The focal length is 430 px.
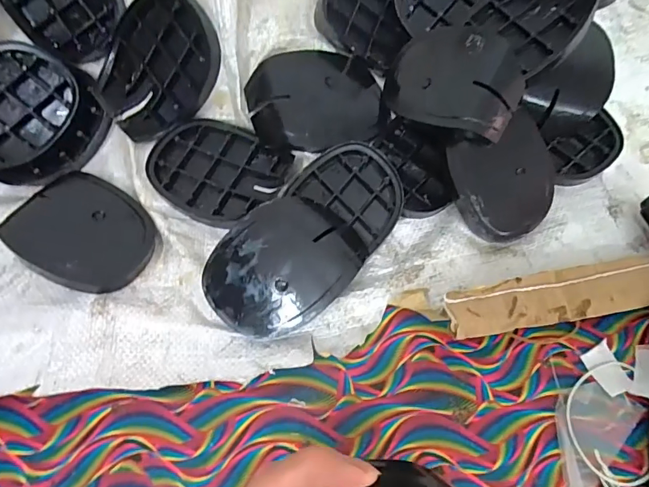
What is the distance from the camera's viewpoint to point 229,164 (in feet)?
1.282

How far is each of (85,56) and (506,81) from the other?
36.4cm

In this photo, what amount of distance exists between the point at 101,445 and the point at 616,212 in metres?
0.445

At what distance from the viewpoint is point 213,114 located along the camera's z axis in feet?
1.302

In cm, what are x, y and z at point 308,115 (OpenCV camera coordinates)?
(-1.3, -11.0, 37.5)

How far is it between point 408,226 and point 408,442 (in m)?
0.174

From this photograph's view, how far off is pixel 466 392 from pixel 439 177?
0.183m

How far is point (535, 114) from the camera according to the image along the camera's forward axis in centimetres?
38.2

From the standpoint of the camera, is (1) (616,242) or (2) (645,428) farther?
(1) (616,242)

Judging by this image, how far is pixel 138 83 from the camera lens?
1.298ft

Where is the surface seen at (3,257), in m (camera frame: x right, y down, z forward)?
(-0.251, 0.011, 0.349)

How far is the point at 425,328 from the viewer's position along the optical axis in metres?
0.336

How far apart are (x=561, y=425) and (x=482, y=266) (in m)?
0.128

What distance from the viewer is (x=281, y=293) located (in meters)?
0.318

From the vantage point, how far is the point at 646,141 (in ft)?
1.323

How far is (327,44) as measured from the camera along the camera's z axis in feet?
1.312

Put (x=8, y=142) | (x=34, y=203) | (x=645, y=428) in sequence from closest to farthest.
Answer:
(x=645, y=428)
(x=34, y=203)
(x=8, y=142)

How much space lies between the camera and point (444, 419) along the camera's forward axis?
0.996 ft

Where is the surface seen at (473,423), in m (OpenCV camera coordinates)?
(0.105, 0.126, 0.302)

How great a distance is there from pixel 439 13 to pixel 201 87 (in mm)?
231

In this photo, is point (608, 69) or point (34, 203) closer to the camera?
point (34, 203)

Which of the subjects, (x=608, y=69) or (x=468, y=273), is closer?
(x=468, y=273)

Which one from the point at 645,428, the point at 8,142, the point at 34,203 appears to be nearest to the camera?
the point at 645,428
